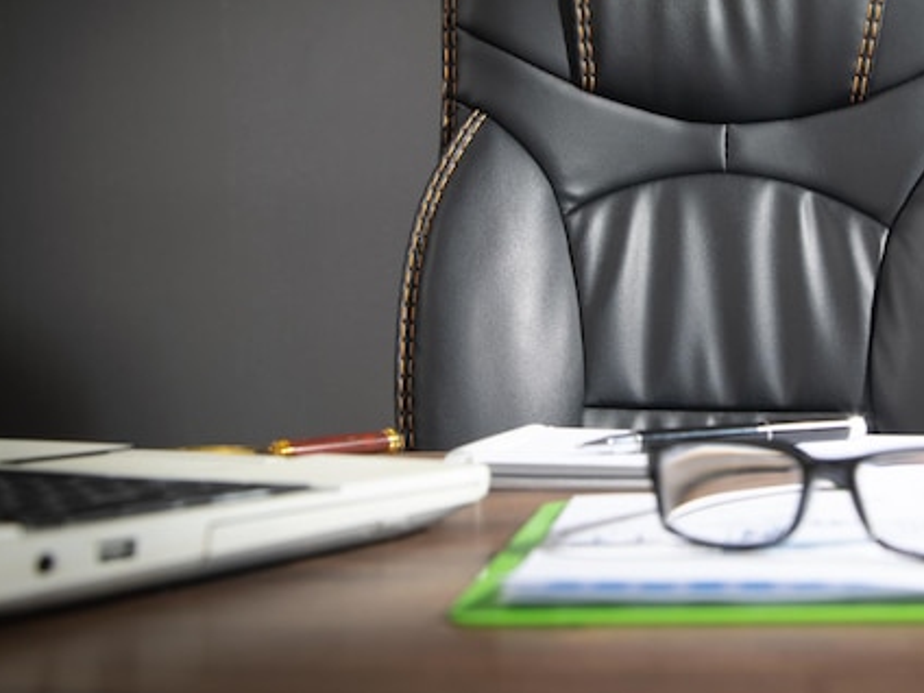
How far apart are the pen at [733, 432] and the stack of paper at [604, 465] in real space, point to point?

151 mm

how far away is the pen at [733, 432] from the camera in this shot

965 mm

